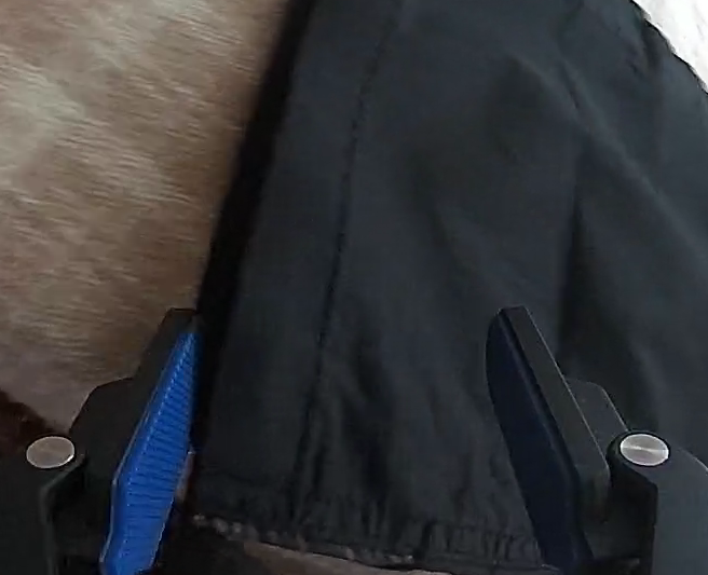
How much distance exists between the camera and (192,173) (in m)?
0.13

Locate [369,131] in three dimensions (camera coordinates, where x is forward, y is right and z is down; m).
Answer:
(0.143, 0.003, -0.034)

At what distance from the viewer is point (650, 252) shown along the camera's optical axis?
19.8 centimetres

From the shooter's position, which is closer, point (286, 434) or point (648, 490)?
point (648, 490)

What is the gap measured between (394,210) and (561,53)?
0.09 meters

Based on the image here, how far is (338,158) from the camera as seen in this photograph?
137 mm

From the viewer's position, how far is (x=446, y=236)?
0.494ft

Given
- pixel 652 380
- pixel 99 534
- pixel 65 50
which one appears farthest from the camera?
pixel 652 380

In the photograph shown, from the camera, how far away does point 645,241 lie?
7.82 inches

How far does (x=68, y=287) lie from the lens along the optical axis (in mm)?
109

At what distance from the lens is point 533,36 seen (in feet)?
0.61

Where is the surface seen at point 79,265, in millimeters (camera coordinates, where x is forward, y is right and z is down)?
(111, -48, -2)

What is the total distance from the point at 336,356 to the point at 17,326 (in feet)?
0.19

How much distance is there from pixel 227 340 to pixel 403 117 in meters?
0.07

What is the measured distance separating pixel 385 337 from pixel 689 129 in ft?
0.59

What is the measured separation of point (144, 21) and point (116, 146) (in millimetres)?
28

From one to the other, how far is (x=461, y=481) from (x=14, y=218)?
0.332 ft

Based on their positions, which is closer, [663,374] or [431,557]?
[431,557]

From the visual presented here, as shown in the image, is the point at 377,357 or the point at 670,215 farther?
the point at 670,215

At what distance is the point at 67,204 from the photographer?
11.1 cm

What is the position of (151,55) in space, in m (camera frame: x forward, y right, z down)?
(0.123, -0.041, -0.045)

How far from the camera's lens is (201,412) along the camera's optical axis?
0.12 metres

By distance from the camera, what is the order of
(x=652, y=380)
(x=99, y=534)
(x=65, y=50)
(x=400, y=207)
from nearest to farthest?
(x=99, y=534), (x=65, y=50), (x=400, y=207), (x=652, y=380)
